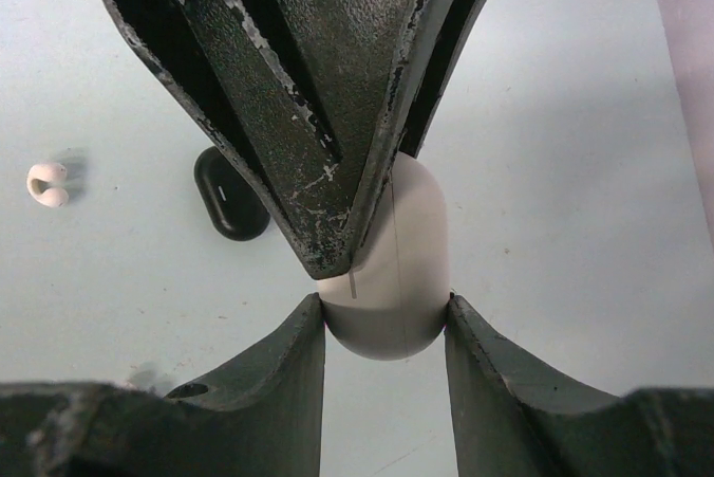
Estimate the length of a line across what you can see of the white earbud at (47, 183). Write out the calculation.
Real size ≈ 2.6 cm
Edges: (47, 163), (47, 205)
Size in the image = 205 - 163 = 42 px
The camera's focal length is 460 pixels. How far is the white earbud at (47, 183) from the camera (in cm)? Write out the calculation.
Distance = focal length * real size / size in the image = 460 * 2.6 / 42 = 28.5 cm
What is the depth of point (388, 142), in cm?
9.6
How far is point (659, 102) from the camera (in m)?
0.464
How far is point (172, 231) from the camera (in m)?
0.308
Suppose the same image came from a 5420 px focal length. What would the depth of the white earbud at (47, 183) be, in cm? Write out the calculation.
Distance = focal length * real size / size in the image = 5420 * 2.6 / 42 = 335.5 cm
